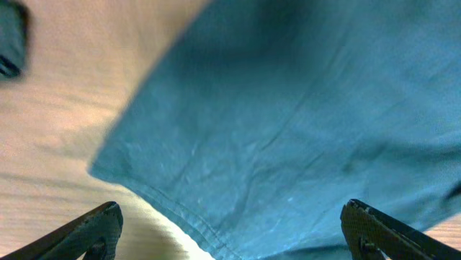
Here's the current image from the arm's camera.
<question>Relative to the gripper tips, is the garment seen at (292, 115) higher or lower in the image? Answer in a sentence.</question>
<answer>The garment seen at (292, 115) is higher in the image.</answer>
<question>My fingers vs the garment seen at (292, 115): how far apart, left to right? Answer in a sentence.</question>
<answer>It's 2.2 inches to the right.</answer>
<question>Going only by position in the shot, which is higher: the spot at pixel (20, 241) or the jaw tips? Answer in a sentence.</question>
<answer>In the shot, the jaw tips appear higher than the spot at pixel (20, 241).</answer>
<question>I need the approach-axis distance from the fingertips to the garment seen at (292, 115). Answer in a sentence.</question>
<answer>That'd be 5.1 inches.</answer>
